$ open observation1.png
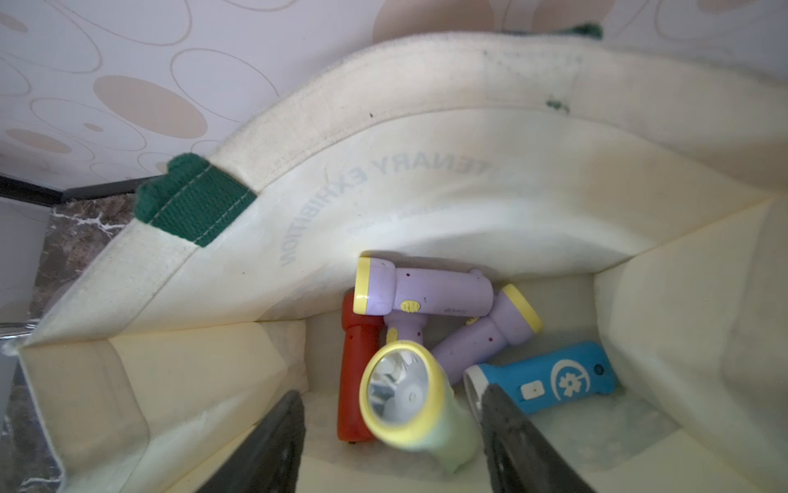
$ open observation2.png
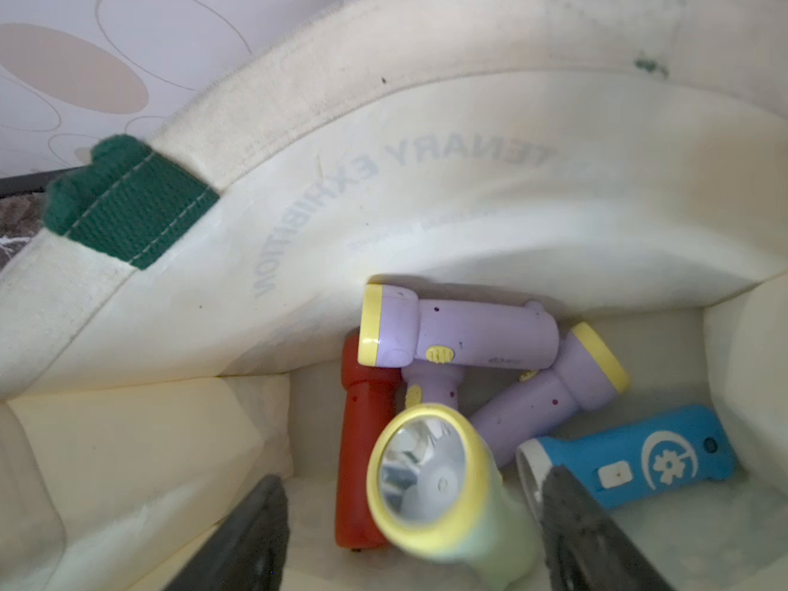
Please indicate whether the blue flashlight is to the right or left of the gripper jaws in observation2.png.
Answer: Right
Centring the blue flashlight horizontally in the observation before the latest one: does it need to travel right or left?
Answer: Left
